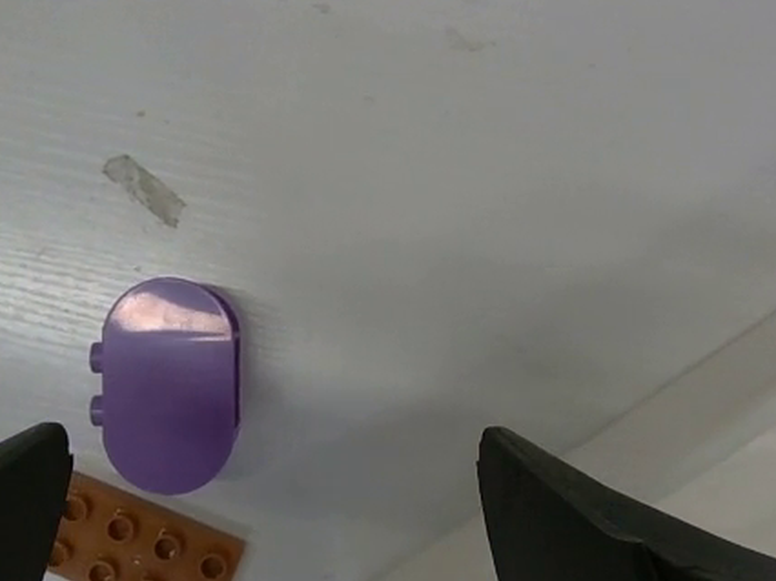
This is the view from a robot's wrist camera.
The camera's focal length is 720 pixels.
In the picture, is moving to the orange lego at 126,547 from the centre a move towards or away from the left edge?
=> towards
Relative to the gripper in the camera image, which side does the orange lego at 126,547 occupy, right or left?
=> left
